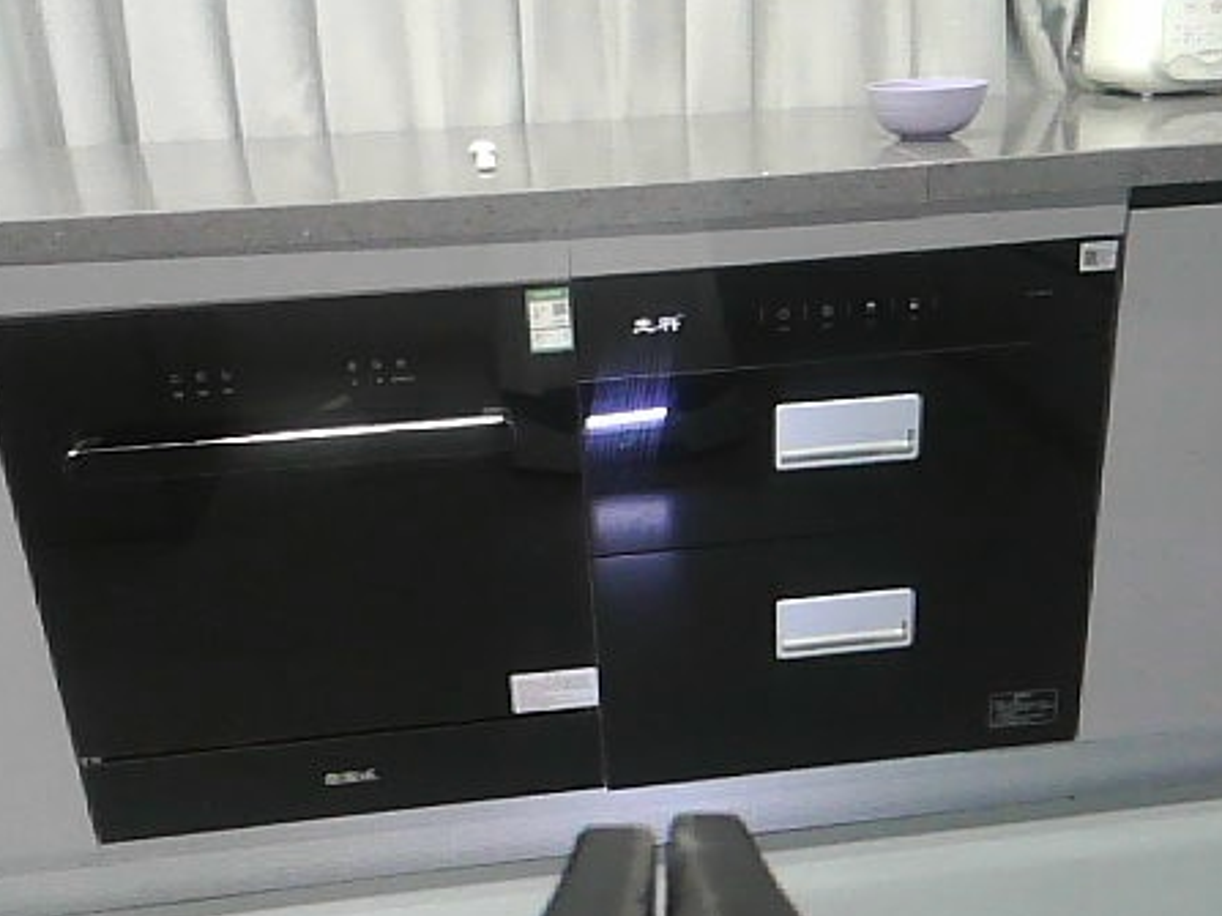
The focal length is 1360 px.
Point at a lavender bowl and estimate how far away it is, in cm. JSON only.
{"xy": [928, 102], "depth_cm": 147.4}
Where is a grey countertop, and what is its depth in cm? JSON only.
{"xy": [630, 187], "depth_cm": 134.1}
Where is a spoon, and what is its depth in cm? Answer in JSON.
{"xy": [482, 154], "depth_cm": 154.3}
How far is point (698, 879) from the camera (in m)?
0.105
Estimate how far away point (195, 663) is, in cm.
149.3
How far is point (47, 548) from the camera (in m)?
1.416
